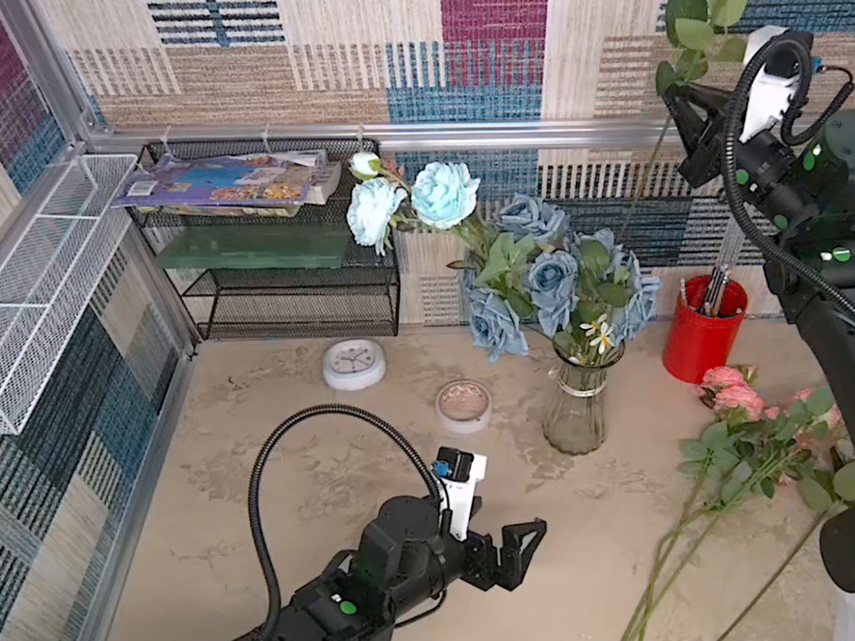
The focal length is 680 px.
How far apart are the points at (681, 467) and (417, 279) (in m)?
0.543
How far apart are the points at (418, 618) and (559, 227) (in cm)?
47.5
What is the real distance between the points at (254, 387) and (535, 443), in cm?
49.1
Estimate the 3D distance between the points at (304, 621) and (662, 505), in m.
0.591
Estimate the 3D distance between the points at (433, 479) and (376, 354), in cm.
50.6
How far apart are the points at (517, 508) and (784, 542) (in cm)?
38.4
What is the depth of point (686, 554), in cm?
94.1
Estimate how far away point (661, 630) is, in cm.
88.7
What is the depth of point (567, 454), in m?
1.048
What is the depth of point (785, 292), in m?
0.617
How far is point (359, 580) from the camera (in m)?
0.630
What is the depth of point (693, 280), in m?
1.079
